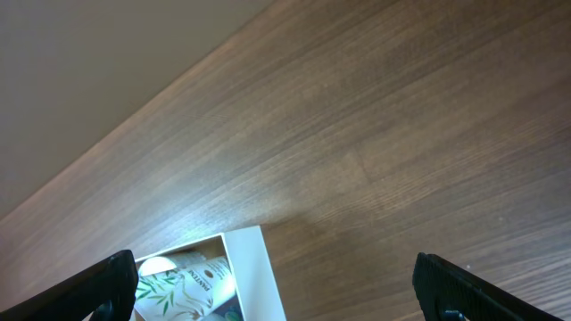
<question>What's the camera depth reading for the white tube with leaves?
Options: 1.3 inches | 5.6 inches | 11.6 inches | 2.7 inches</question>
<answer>11.6 inches</answer>
